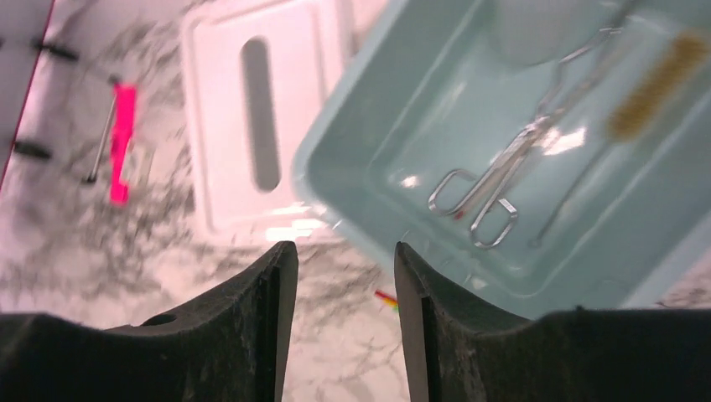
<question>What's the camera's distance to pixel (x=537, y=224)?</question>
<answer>about 12.8 inches</answer>
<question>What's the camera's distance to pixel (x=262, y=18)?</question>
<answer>about 15.7 inches</answer>
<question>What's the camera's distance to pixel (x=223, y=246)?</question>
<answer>about 16.9 inches</answer>
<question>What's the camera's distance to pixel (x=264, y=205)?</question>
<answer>about 16.0 inches</answer>
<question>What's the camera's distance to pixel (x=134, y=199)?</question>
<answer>about 19.3 inches</answer>
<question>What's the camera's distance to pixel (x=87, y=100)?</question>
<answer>about 20.2 inches</answer>
